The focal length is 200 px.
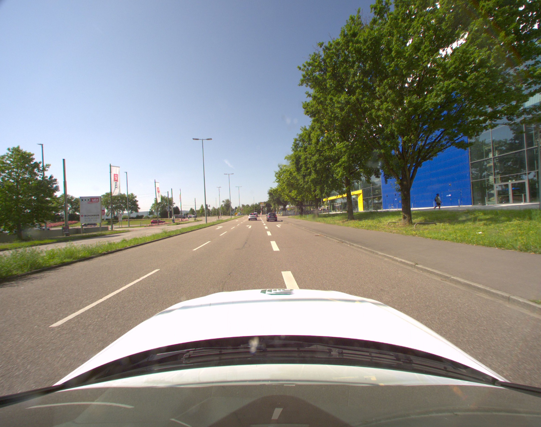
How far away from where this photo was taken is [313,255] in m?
7.19

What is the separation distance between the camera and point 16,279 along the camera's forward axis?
520cm

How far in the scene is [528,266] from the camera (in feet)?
14.4

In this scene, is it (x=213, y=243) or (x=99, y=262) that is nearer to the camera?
(x=99, y=262)

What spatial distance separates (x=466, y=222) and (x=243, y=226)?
1870cm

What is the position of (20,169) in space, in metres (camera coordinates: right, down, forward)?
(-26.65, -4.43, 21.28)

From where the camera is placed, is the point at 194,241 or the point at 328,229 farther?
the point at 328,229

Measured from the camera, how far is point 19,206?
2075 cm

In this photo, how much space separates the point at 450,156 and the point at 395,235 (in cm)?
2572

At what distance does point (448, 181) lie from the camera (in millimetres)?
27255

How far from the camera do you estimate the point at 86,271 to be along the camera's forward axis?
5746 millimetres

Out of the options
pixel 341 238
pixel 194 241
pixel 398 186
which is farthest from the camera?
pixel 398 186

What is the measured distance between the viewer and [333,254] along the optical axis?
23.4 feet

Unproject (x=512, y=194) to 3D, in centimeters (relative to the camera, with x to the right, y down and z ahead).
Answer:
(2443, -178, 2074)

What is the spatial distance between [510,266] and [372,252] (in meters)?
3.35

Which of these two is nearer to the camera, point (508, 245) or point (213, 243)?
point (508, 245)

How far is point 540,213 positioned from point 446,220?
427 cm

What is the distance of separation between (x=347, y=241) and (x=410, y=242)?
2.42 meters

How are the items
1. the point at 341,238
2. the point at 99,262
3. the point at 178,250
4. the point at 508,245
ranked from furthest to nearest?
the point at 341,238 > the point at 178,250 > the point at 99,262 > the point at 508,245

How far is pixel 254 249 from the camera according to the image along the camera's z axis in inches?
333

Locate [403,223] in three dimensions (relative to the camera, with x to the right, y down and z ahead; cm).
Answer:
(876, 73, 1378)

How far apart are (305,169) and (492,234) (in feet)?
51.7

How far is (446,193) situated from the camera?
27.7m
